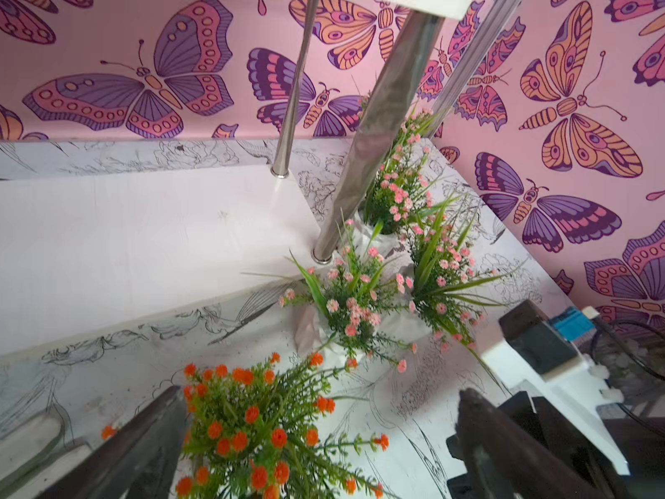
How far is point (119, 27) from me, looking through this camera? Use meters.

0.391 m

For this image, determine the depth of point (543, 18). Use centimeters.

59.6 cm

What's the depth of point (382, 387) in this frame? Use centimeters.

37.9 cm

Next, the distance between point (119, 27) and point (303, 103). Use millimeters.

332 mm

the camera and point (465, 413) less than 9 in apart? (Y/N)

Y

